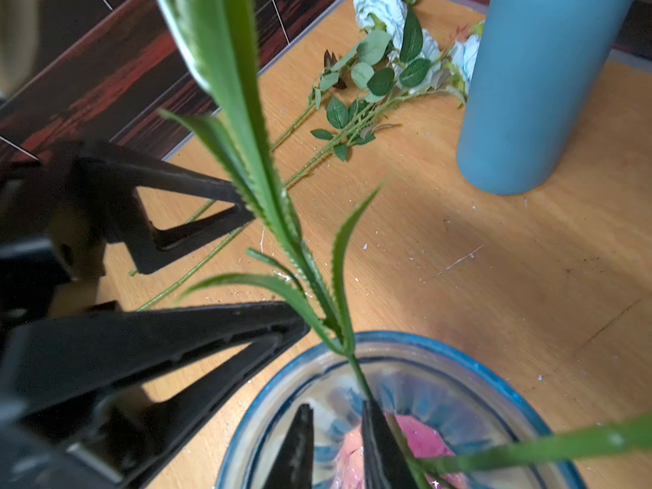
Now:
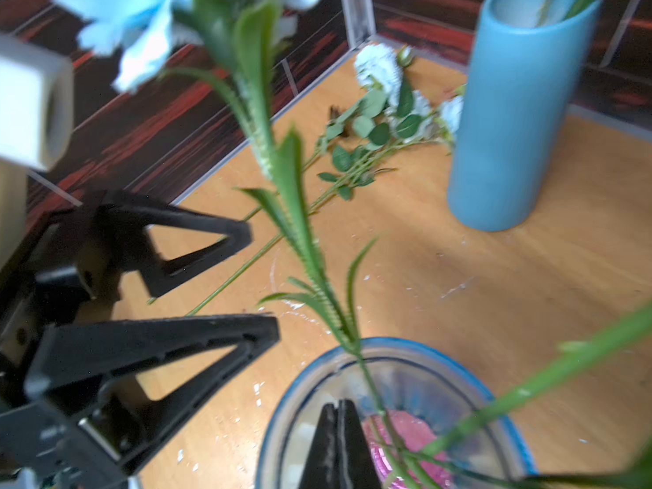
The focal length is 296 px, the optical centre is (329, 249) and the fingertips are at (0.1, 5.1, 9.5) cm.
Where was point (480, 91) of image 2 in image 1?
[500, 30]
